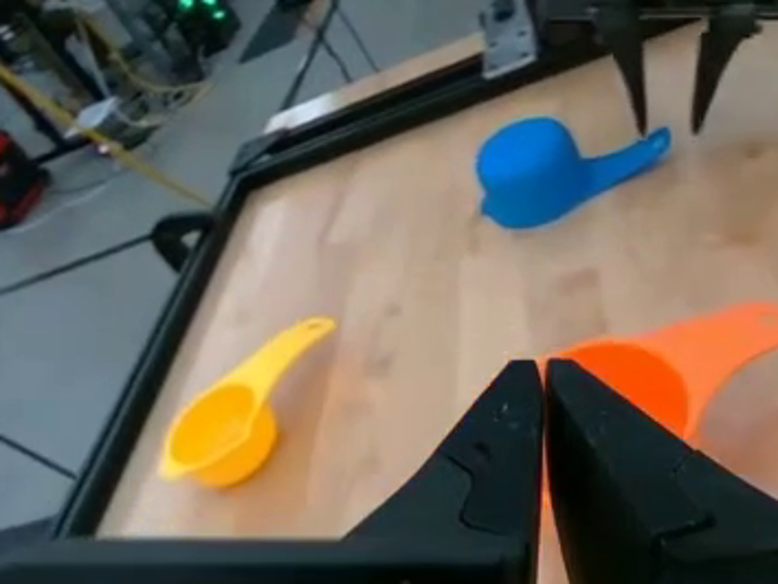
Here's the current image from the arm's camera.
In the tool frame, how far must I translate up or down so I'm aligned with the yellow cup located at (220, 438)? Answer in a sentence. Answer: For the arm to point straight at the yellow cup located at (220, 438), its up/down shift in the gripper's own frame is 0.191 m down.
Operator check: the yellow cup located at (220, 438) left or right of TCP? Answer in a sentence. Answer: The yellow cup located at (220, 438) lies to the gripper's left.
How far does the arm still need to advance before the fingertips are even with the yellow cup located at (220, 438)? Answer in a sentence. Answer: The forward offset of the yellow cup located at (220, 438) from the gripper's fingertips along the approach axis is 0.288 m.
